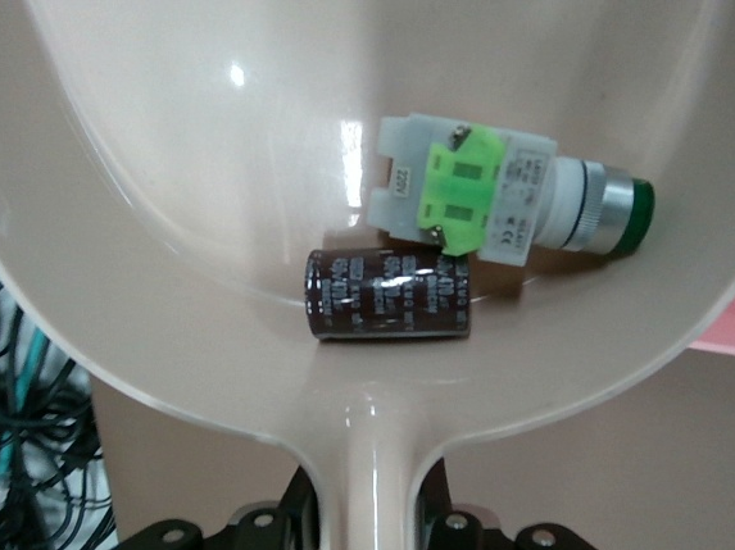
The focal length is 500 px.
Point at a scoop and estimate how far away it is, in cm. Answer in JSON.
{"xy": [181, 146], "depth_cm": 16.4}
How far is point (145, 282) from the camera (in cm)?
15.5
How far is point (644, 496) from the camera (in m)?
0.392
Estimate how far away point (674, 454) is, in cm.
37.7
